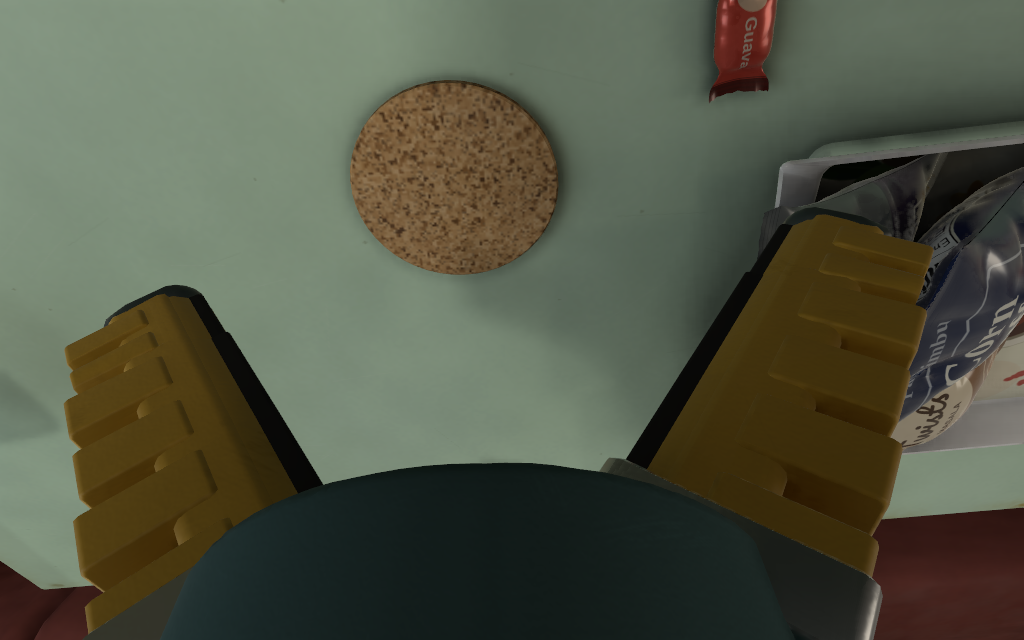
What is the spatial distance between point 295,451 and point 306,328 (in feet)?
0.880

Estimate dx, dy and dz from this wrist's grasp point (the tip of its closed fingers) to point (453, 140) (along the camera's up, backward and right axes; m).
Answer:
(0.079, -0.132, -0.022)

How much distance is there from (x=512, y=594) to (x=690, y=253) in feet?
0.938

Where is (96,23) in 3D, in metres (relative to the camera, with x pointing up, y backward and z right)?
(0.119, -0.221, -0.167)

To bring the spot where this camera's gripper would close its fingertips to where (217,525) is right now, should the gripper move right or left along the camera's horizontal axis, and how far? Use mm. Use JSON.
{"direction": "left", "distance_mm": 30}

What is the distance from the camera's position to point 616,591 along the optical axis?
40 millimetres

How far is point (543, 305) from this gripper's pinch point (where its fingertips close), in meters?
0.204

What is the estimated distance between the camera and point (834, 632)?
0.154 ft

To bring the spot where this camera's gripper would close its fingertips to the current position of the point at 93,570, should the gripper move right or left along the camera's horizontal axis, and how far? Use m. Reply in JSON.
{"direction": "left", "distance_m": 0.044}

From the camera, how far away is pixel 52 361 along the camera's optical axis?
33.8 centimetres

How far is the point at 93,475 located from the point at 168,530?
16mm

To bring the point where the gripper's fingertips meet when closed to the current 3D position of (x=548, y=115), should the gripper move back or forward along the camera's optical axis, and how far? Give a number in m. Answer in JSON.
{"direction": "forward", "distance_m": 0.132}

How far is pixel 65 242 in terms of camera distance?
285 mm

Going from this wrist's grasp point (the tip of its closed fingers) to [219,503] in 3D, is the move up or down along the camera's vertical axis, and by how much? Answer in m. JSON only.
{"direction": "down", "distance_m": 0.025}

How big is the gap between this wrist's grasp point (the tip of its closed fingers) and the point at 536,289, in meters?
0.197

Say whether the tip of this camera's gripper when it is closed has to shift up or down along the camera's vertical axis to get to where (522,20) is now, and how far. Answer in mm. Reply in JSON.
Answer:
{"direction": "up", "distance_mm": 120}

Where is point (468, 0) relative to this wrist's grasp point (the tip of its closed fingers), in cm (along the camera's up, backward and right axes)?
(12.5, -10.2, -1.3)

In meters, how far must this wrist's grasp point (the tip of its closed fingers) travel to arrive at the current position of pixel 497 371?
0.240

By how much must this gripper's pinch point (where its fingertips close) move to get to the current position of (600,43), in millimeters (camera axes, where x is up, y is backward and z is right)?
(113, -114, 42)

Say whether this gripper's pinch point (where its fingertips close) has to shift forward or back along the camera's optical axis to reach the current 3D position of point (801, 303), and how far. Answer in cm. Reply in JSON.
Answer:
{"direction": "back", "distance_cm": 3.6}
